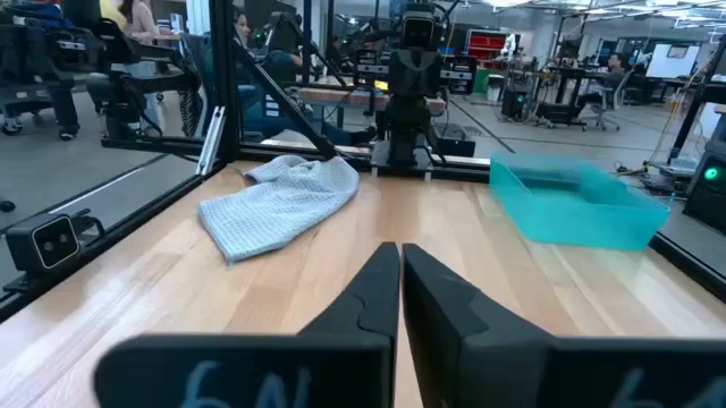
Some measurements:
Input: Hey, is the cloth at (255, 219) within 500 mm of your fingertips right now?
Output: yes
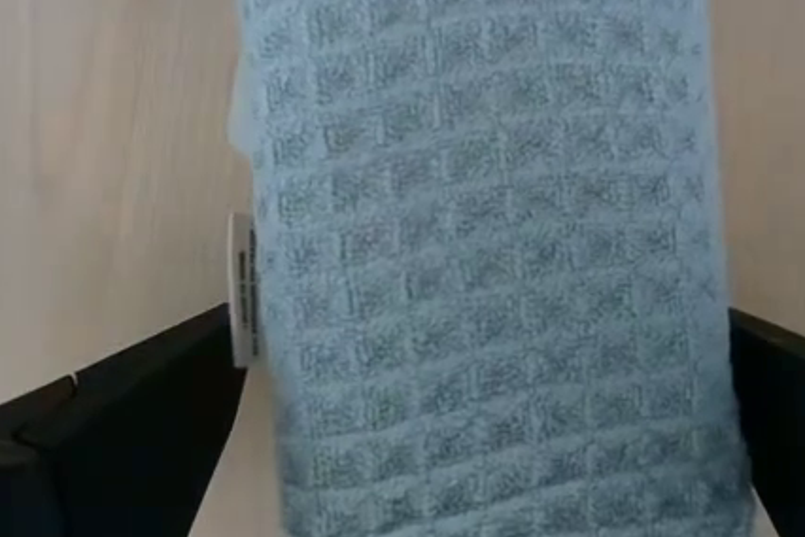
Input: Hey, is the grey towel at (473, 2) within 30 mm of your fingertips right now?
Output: no
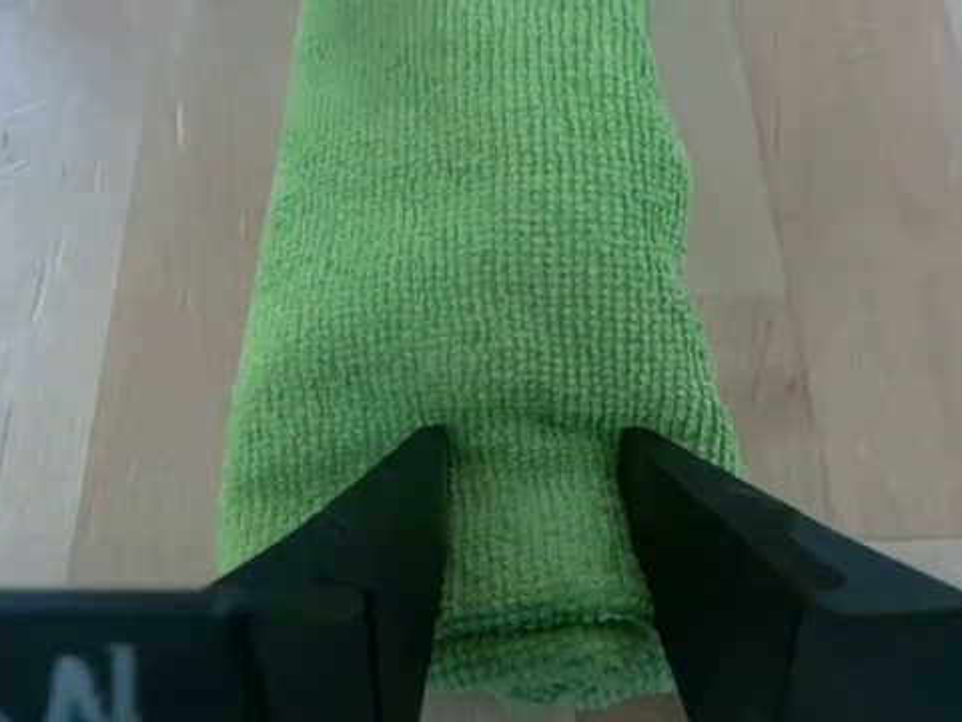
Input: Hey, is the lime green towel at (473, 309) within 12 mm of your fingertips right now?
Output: no
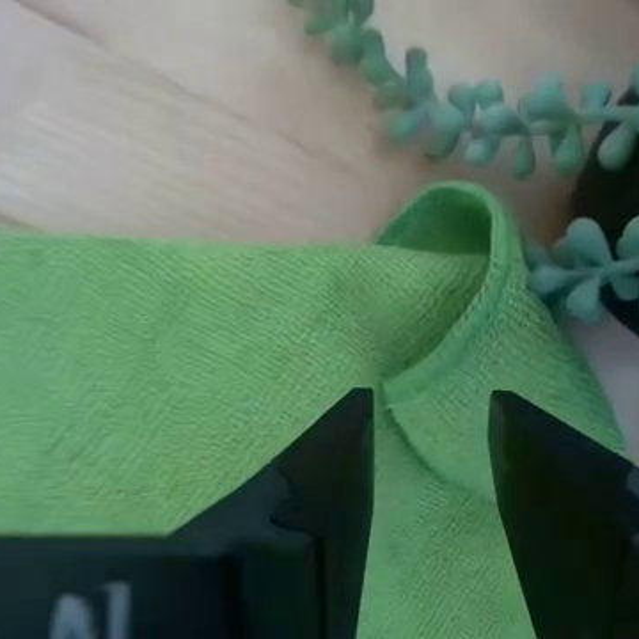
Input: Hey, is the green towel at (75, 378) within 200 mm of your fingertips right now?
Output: yes
